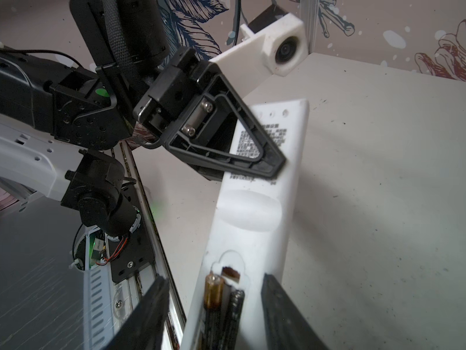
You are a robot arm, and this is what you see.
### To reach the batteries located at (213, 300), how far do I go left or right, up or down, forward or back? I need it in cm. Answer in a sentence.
Relative to the gripper's fingertips, the batteries located at (213, 300) is positioned 0.0 centimeters to the right, 1.6 centimeters down and 0.2 centimeters forward.

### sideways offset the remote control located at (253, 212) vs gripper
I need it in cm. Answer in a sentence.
Relative to the jaws, the side-to-side position of the remote control located at (253, 212) is 2.4 centimeters to the right.

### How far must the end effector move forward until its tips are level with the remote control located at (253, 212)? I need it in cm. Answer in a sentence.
The approach depth from the fingertips to the remote control located at (253, 212) is about 3.2 centimeters.

